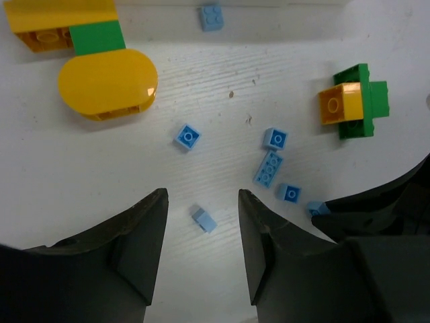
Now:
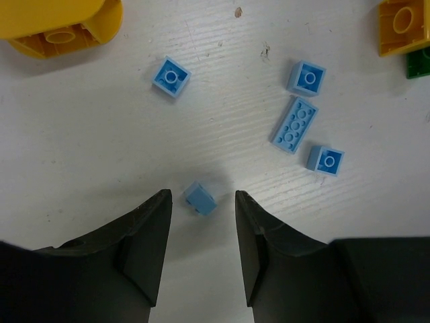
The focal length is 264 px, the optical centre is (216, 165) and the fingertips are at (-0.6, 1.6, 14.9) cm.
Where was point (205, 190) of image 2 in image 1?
[208, 213]
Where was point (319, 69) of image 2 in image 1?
[284, 133]
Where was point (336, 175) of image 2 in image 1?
[296, 204]
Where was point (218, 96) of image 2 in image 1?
[218, 149]
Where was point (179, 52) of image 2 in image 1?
[192, 119]
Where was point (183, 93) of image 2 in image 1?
[195, 147]
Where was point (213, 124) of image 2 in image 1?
[213, 168]
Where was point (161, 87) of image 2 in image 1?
[181, 143]
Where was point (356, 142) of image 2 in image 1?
[309, 181]
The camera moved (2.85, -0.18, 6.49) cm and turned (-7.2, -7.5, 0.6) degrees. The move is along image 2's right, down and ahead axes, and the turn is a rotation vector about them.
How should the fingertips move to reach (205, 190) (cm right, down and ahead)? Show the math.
Match in image 1: (208, 213)
Lens distortion: small
Corrected for the turn = (208, 213) rotated by (7.2, 7.5, -0.6) degrees = (243, 179)
Parallax in x = 243 − 205 = 38 px
Pixels from centre = 243 − 216 = 27 px
Depth = (focal length × move right − pixels from centre × move ahead) / parallax = (264 × 2.85 − 27 × 6.49) / 38 = (752.4 − 175.23) / 38 = 577.17 / 38 = 15.2 cm
Right of the camera = (x − centre x) × depth / focal length = (205 − 216) × 15.2 / 264 = -0.6 cm
Down from the camera = (y − centre y) × depth / focal length = (190 − 165) × 15.2 / 264 = 1.4 cm
Offset = (right, down, depth) − fingertips = (-0.6, 1.4, 15.2) − (-0.6, 1.6, 14.9) = (0.0, -0.2, 0.3) cm
Between the fingers? yes
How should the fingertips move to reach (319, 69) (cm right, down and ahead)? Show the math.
Match in image 1: (284, 133)
Lens distortion: small
Corrected for the turn = (284, 133) rotated by (7.2, 7.5, -0.6) degrees = (324, 95)
Parallax in y = 95 − 69 = 26 px
Pixels from centre = 95 − 165 = -70 px
Depth = (focal length × move down − pixels from centre × move ahead) / parallax = (264 × (-0.18) − (-70) × 6.49) / 26 = (-47.52 − (-454.3)) / 26 = 406.78 / 26 = 15.6 cm
Right of the camera = (x − centre x) × depth / focal length = (319 − 216) × 15.6 / 264 = 6.1 cm
Down from the camera = (y − centre y) × depth / focal length = (69 − 165) × 15.6 / 264 = -5.7 cm
Offset = (right, down, depth) − fingertips = (6.1, -5.7, 15.6) − (-0.6, 1.6, 14.9) = (6.7, -7.3, 0.7) cm
Between the fingers? no
